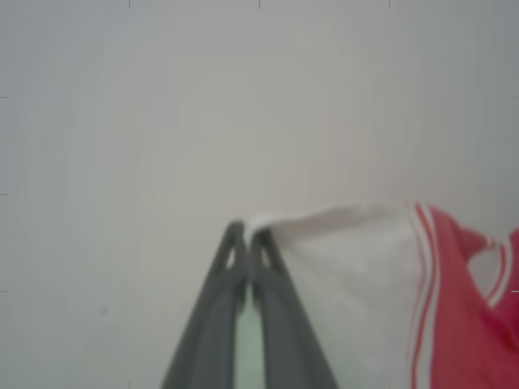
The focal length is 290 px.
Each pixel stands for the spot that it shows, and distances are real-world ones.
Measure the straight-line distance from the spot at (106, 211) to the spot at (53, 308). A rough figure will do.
The spot at (106, 211) and the spot at (53, 308) sit about 4 in from each other.
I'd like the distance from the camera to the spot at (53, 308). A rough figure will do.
As far as I can tell, the spot at (53, 308) is 10 in from the camera.
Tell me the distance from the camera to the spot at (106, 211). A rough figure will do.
From where the picture was taken, the spot at (106, 211) is about 10 in away.
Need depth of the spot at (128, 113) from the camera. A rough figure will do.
In this image, the depth of the spot at (128, 113) is roughly 12 in.
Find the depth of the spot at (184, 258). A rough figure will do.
The range from the camera to the spot at (184, 258) is 11 in.
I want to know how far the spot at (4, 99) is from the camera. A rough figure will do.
The range from the camera to the spot at (4, 99) is 11 in.
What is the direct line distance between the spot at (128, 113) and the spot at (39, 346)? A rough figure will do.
The real-world distance between the spot at (128, 113) and the spot at (39, 346) is approximately 10 in.
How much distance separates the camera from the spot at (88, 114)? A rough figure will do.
The spot at (88, 114) is at a depth of 12 in.
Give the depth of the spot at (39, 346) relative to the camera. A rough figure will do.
In camera coordinates, the spot at (39, 346) has a depth of 11 in.
